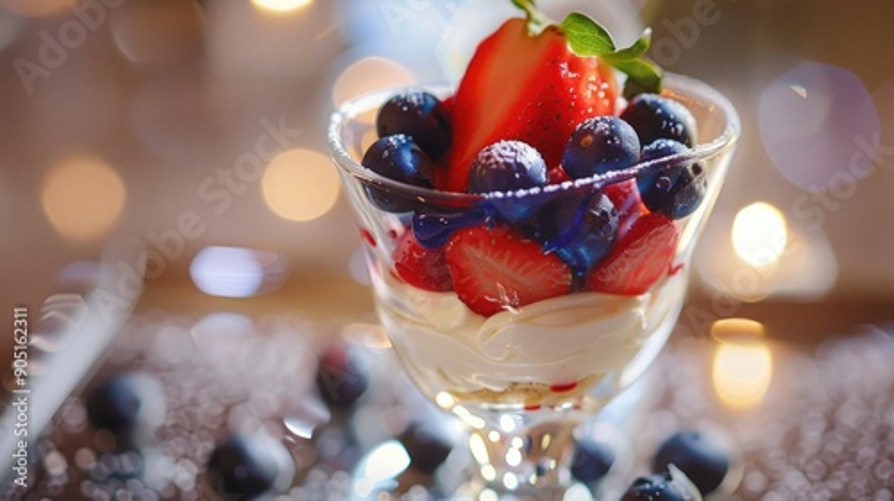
Based on the photo, the length of the whipped cream layer at (521, 337) is estimated at 4.6 cm.
The estimated width of the blueberry on table at (127, 405) is 1.6 cm.
The blueberry at (574, 228) has a width of 1.6 cm.
The distance between the lens and the whipped cream layer at (521, 337) is 27.6 cm.
In terms of distance to the camera, between the blueberry on table at (127, 405) and the blueberry at (574, 228) the larger belongs to the blueberry on table.
